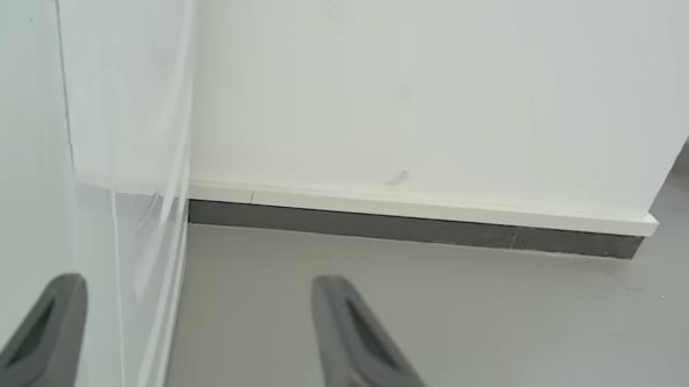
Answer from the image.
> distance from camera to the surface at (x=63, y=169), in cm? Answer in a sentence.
The surface at (x=63, y=169) sits about 17.6 centimeters away.
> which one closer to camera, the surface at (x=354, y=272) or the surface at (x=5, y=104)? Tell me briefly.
Going with the surface at (x=5, y=104).
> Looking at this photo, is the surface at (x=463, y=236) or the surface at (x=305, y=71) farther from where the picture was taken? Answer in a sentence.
I'd go with the surface at (x=463, y=236).
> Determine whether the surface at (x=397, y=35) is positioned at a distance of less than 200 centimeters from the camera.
Yes
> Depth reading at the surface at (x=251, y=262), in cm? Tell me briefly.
About 83.4 centimeters.
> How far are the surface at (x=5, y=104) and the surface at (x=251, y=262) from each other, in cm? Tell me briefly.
Approximately 68.6 centimeters.
